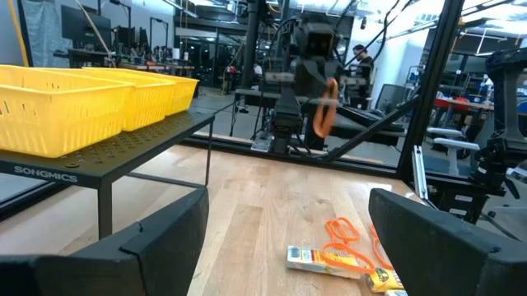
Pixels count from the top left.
Question: Suppose a toy car drives from the yellow basket near (61, 108) straight to the photo's right side. Does it have to cross the middle of the photo?
Answer: yes

Question: Suppose the image is mirrored so that its top and bottom trade places. Is the yellow basket near (61, 108) then on the left or right side?
Answer: left

